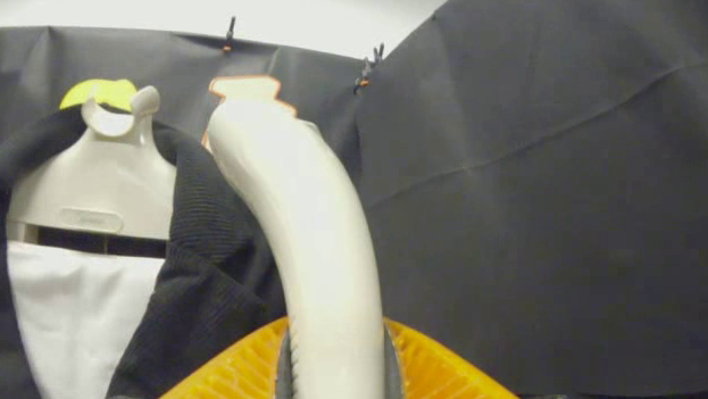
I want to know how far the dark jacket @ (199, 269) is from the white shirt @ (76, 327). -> 100 millimeters
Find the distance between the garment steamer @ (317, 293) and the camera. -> 112 millimeters
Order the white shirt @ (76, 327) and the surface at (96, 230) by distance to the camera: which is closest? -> The white shirt @ (76, 327)
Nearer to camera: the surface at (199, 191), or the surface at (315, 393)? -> The surface at (315, 393)
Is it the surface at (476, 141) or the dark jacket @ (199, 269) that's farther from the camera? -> The surface at (476, 141)
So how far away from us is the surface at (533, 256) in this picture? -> 398 millimeters
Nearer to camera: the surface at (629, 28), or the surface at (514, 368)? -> The surface at (629, 28)
